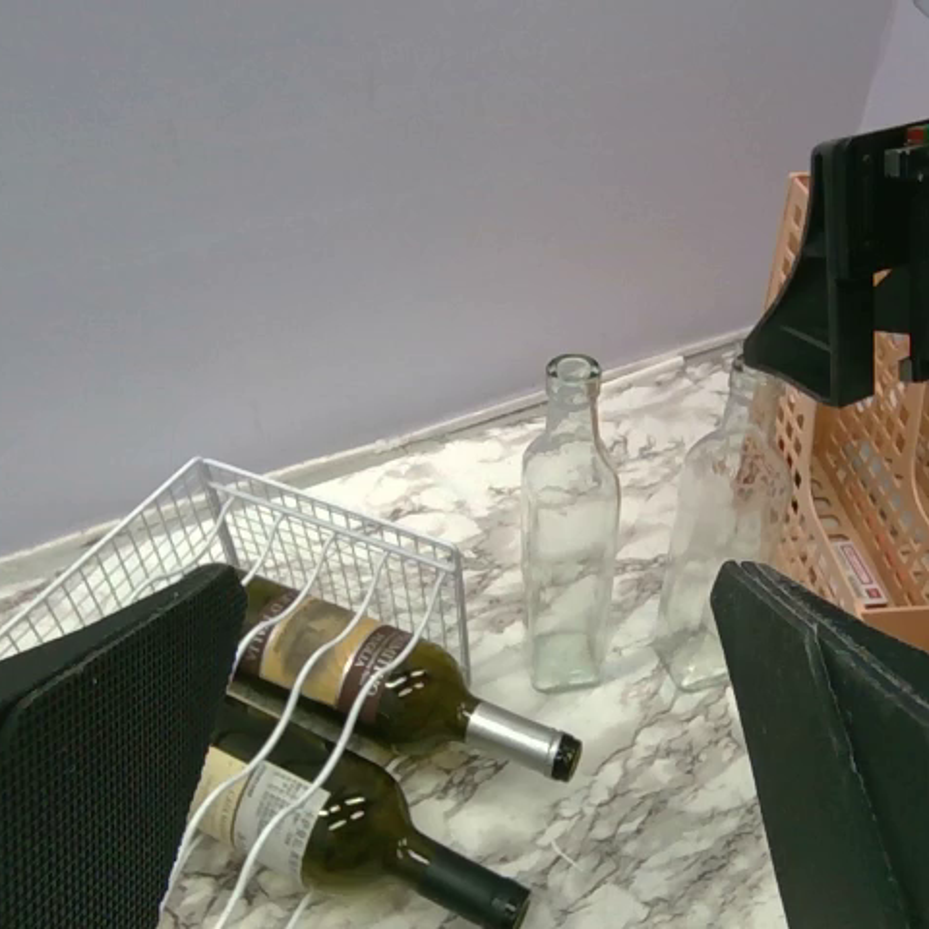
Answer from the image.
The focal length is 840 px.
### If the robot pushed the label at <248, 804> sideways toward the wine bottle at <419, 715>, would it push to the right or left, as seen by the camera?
right

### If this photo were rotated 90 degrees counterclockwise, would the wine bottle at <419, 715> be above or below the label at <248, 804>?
above

